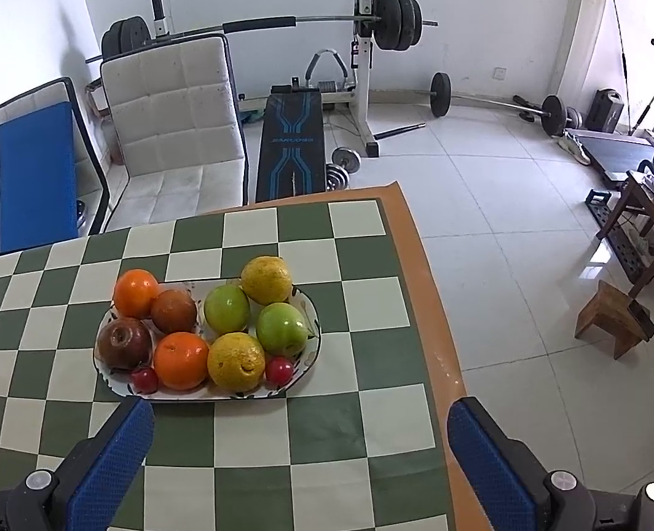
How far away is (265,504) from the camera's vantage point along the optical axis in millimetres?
312

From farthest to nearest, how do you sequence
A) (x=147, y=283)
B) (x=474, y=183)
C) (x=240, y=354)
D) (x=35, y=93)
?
1. (x=474, y=183)
2. (x=35, y=93)
3. (x=147, y=283)
4. (x=240, y=354)

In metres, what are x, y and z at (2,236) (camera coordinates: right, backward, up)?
(-0.975, -0.836, 0.112)

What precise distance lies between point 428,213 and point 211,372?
142.3 cm

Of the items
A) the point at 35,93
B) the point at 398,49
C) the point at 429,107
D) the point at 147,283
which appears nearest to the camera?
the point at 147,283

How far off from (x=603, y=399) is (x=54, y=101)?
6.841 feet

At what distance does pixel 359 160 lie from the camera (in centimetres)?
169.1

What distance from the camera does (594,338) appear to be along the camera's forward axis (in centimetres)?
122.1

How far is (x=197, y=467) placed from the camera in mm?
332

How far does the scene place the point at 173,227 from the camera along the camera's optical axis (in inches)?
21.39

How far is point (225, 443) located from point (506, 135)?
2379 mm

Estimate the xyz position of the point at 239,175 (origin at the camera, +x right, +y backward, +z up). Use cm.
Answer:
(-25.6, -108.2, 27.0)

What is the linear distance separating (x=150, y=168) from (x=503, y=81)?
2.29 m

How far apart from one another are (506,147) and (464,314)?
1.27 metres

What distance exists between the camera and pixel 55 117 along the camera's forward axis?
2.720 feet

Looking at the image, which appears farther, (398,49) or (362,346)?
(398,49)

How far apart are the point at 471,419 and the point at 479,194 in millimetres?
1803

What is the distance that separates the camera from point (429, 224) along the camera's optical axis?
1.57 m

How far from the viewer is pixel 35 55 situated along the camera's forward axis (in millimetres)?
1067

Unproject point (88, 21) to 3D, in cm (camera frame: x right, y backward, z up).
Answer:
(-127.7, -146.6, 140.4)

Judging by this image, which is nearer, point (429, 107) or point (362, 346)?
point (362, 346)

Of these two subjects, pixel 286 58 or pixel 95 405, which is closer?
pixel 95 405

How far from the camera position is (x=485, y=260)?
1452 millimetres
